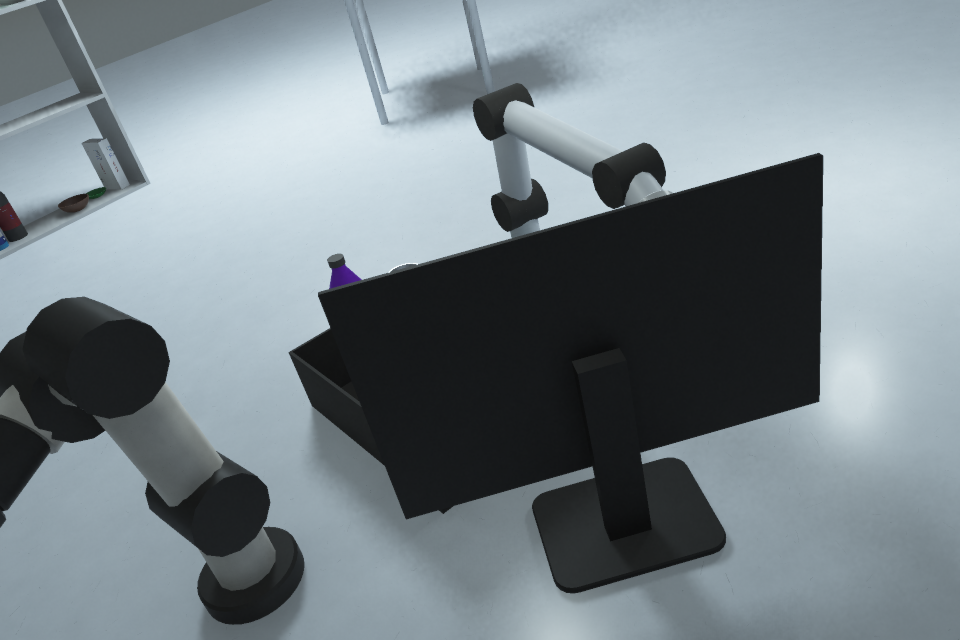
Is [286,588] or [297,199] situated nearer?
[286,588]

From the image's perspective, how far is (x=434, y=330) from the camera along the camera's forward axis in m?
0.815

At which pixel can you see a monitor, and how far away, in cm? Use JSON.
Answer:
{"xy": [595, 362], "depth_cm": 85.1}

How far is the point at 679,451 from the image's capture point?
110.0 centimetres

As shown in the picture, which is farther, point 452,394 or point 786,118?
point 786,118

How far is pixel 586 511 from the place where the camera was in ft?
3.389

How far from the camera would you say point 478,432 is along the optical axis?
2.933 ft

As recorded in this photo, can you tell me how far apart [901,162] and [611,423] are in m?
1.160

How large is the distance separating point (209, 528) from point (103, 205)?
6.635ft

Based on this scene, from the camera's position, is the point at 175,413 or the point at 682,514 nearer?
the point at 175,413

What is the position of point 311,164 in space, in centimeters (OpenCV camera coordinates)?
(-54.0, -49.9, 249.8)

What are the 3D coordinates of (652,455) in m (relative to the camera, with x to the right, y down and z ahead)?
(0.245, 0.192, 1.105)

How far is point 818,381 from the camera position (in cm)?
93.8

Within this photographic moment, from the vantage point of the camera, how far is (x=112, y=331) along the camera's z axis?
79.0cm

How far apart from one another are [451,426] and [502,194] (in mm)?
640

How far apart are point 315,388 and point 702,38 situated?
2.046 metres

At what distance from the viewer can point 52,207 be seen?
2.734m

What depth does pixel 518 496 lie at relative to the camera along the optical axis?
1.096m
